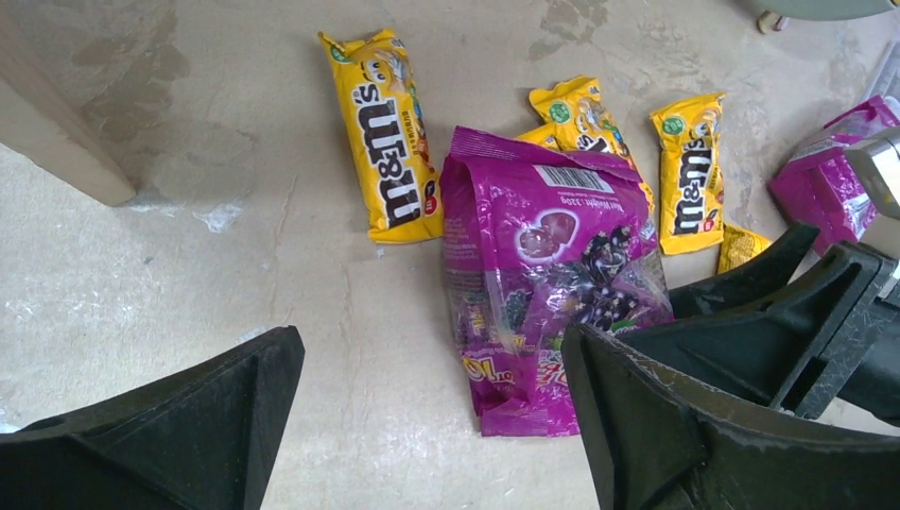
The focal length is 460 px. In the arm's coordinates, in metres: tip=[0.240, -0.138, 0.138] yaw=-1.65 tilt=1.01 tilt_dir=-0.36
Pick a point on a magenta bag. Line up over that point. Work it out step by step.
Magenta bag: pixel (551, 247)
Where the gripper would land: (352, 326)
Error right in the image ≈ 0.084 m
Error up in the image ≈ 0.043 m
Image right, in the arm's axes = (cos(yaw), sin(yaw)) = (cos(-1.65), sin(-1.65)) = (-0.079, -0.997)
Image up, in the arm's axes = (-sin(yaw), cos(yaw)) = (0.997, -0.079)
Move = error right × image right + error up × image up = 0.084 × (-0.079, -0.997) + 0.043 × (0.997, -0.079) = (0.036, -0.087) m
Goal = tip + move = (0.240, -0.138) + (0.036, -0.087) = (0.276, -0.225) m
Distance to move = √(0.036² + (-0.087)²) = 0.094 m
Lined up already (within 0.02 m)? 0.094 ≥ 0.02, so no
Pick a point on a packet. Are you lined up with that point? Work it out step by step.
Packet: pixel (369, 63)
Where the gripper would land: (352, 326)
Error right in the image ≈ -0.003 m
Error up in the image ≈ 0.143 m
Image right, in the arm's axes = (cos(yaw), sin(yaw)) = (cos(-1.65), sin(-1.65)) = (-0.079, -0.997)
Image up, in the arm's axes = (-sin(yaw), cos(yaw)) = (0.997, -0.079)
Move = error right × image right + error up × image up = -0.003 × (-0.079, -0.997) + 0.143 × (0.997, -0.079) = (0.143, -0.008) m
Goal = tip + move = (0.240, -0.138) + (0.143, -0.008) = (0.383, -0.146) m
Distance to move = √(0.143² + (-0.008)²) = 0.143 m
Lined up (within 0.02 m)? 0.143 ≥ 0.02, so no
